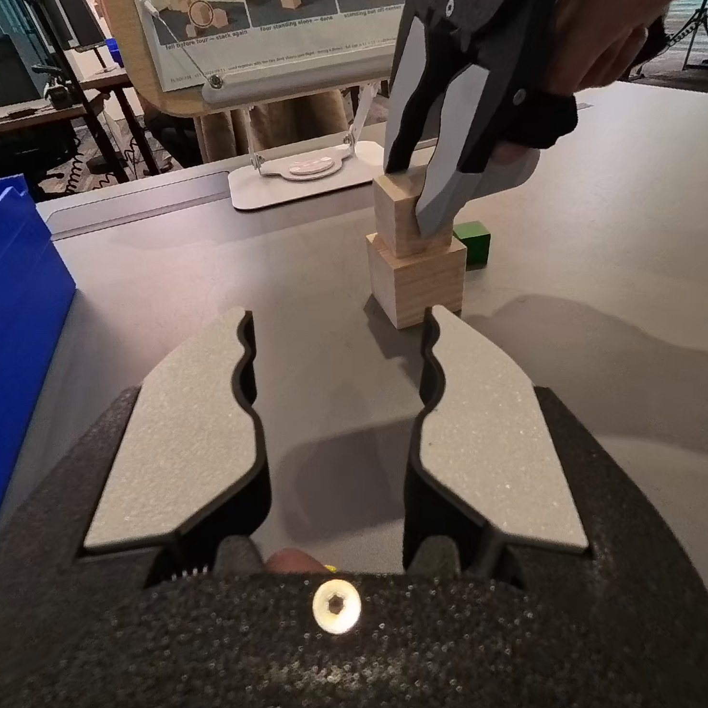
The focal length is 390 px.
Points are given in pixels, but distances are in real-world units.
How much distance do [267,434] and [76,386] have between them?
0.510 ft

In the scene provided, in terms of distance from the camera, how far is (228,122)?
4.377 ft

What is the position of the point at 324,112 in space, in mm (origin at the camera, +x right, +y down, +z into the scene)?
(-109, -879, 1360)

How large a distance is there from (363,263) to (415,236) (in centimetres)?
10.9

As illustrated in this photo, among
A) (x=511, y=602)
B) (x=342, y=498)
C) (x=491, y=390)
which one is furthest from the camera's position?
(x=342, y=498)

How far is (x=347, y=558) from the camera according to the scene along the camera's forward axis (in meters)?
0.17

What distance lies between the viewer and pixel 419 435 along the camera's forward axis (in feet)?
0.26

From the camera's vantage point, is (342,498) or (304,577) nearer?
(304,577)

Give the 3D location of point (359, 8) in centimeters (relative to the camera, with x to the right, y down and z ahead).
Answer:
(0.5, -34.1, 36.5)

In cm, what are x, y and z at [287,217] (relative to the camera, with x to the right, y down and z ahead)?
(-7.5, -15.7, 42.9)

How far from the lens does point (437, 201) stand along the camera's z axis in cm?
20.1

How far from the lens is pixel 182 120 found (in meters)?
1.57

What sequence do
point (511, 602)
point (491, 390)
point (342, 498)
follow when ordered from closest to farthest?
point (511, 602) < point (491, 390) < point (342, 498)

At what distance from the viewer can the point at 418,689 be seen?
1.74 inches

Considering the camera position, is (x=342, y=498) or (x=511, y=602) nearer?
(x=511, y=602)

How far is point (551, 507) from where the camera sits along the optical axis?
67 mm

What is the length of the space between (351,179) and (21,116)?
7.298 feet

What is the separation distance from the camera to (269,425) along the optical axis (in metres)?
0.22

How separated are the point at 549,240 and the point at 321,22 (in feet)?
0.99

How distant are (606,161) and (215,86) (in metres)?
0.42

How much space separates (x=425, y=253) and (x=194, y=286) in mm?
215

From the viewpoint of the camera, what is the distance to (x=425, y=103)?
0.21m
